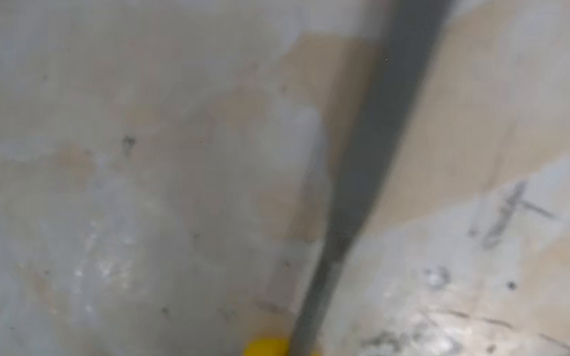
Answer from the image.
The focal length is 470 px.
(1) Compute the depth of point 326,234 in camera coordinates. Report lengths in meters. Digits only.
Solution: 0.078
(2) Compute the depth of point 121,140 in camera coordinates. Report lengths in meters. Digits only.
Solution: 0.073
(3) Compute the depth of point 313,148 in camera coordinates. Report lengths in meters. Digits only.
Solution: 0.075
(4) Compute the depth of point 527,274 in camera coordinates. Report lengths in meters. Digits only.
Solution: 0.080
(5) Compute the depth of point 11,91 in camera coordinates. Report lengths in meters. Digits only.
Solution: 0.071
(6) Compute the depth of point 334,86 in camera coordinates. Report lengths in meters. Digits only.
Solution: 0.073
